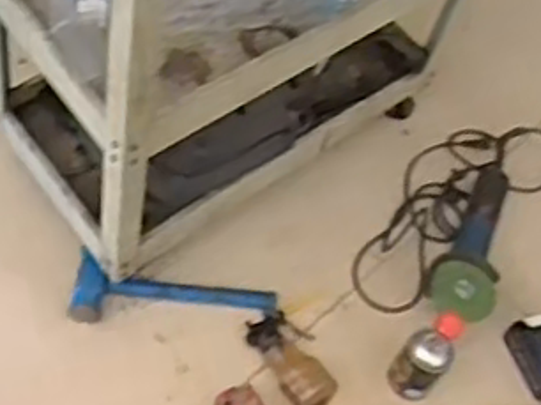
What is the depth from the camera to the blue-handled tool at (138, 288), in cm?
146.5
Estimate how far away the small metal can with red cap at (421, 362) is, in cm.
135.3
